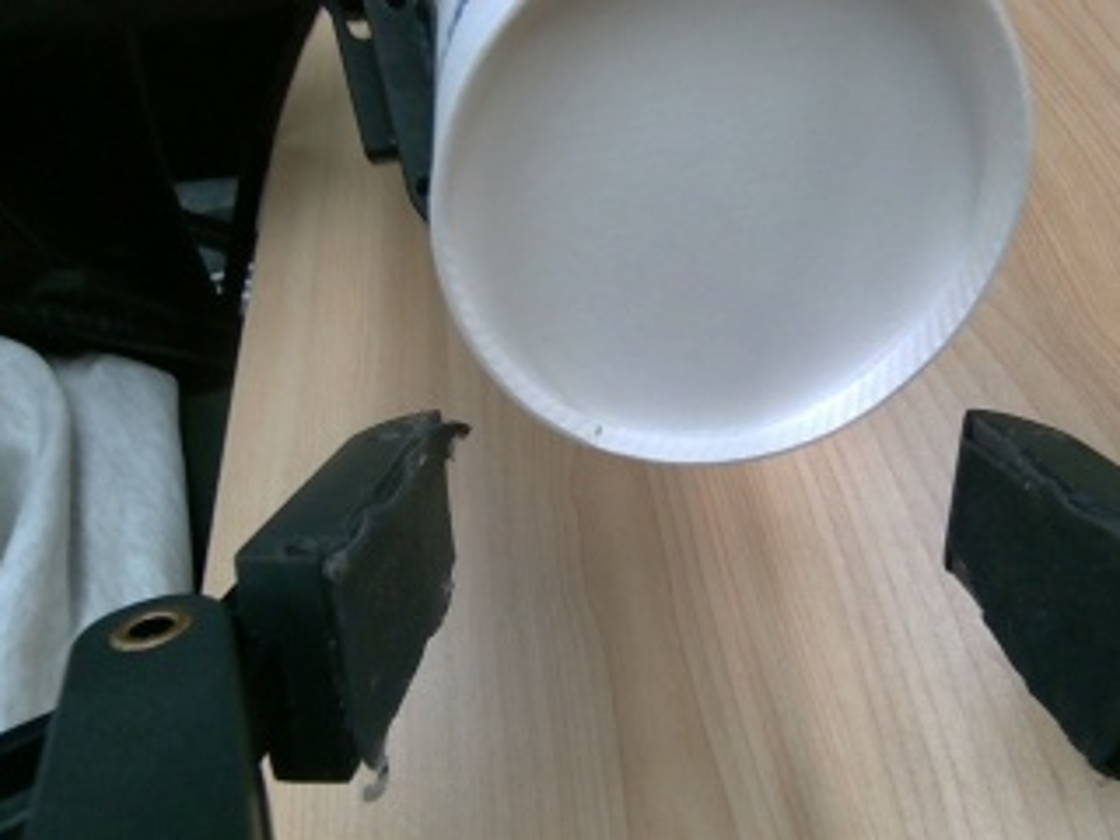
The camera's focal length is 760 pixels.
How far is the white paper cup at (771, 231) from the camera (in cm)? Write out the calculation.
Real span ≈ 7.3 cm
Edges: (432, 231), (1009, 231)
Apparent span = 1009 - 432 = 577 px
Distance = focal length · real span / apparent span = 760 · 7.3 / 577 = 9.6 cm
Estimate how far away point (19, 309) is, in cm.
29.3
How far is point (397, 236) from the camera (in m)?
0.294
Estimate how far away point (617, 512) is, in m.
0.212
